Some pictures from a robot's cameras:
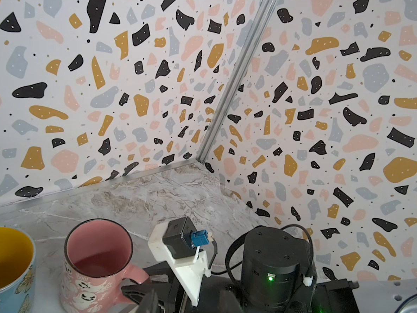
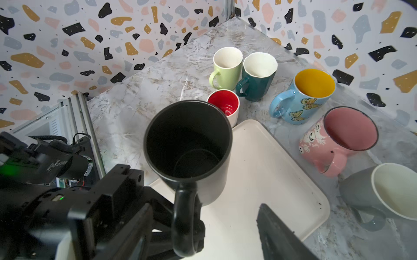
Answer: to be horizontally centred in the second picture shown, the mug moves left.
